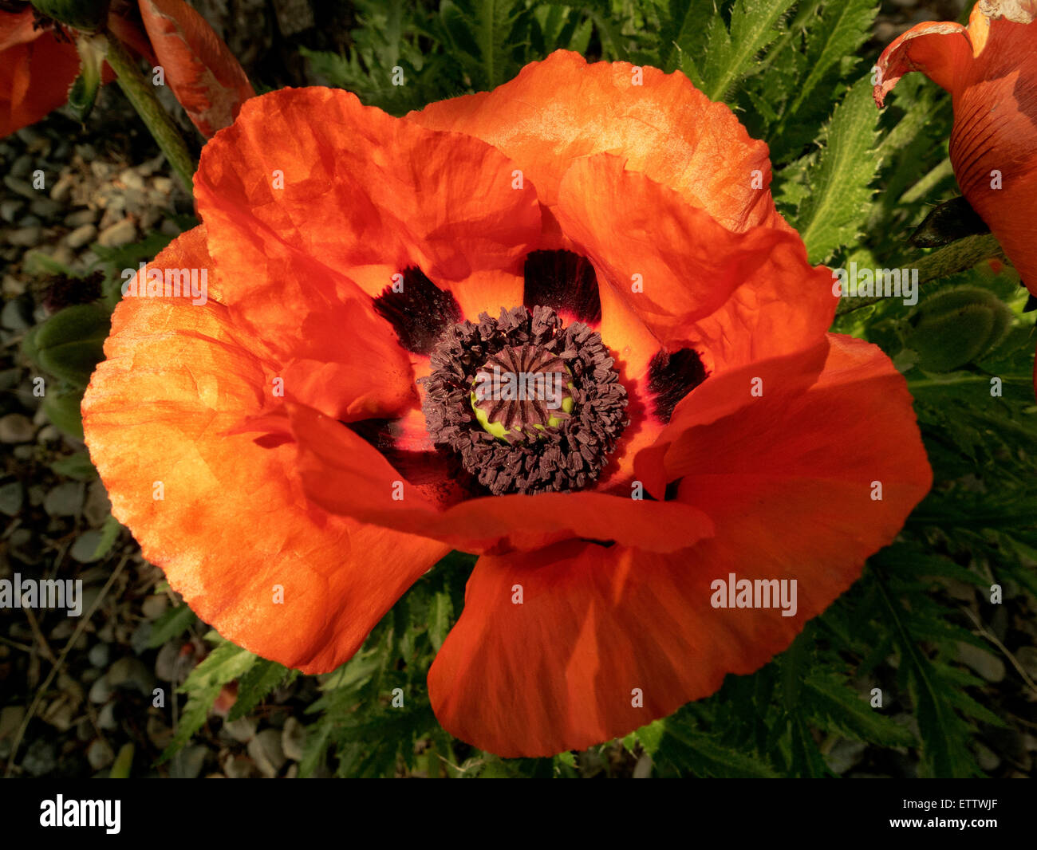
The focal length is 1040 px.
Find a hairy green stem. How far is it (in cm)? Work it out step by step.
Position in the image: (940, 266)
Opposite edges: (836, 310), (995, 242)
Size in the image = sqrt((995 - 836)^2 + (310 - 242)^2) = 173 px
Physical size ≈ 3.0 cm
Distance = focal length * physical size / size in the image = 1040 * 3.0 / 173 = 18.0 cm
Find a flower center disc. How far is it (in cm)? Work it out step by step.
Position in the image: (525, 400)
Opposite edges: (429, 356), (618, 439)
Size in the image = sqrt((618 - 429)^2 + (439 - 356)^2) = 206 px
Physical size ≈ 3.8 cm
Distance = focal length * physical size / size in the image = 1040 * 3.8 / 206 = 19.2 cm
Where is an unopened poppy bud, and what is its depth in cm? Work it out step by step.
Position in the image: (957, 328)
Opposite edges: (911, 348), (1004, 304)
Size in the image = sqrt((1004 - 911)^2 + (348 - 304)^2) = 103 px
Physical size ≈ 1.9 cm
Distance = focal length * physical size / size in the image = 1040 * 1.9 / 103 = 19.2 cm
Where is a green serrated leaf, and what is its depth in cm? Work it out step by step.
Position in the image: (842, 177)
Opposite edges: (819, 260), (867, 78)
Size in the image = sqrt((867 - 819)^2 + (260 - 78)^2) = 188 px
Physical size ≈ 3.9 cm
Distance = focal length * physical size / size in the image = 1040 * 3.9 / 188 = 21.6 cm
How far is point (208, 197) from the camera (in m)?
0.151
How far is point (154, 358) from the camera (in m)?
0.161
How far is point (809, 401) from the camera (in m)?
0.147
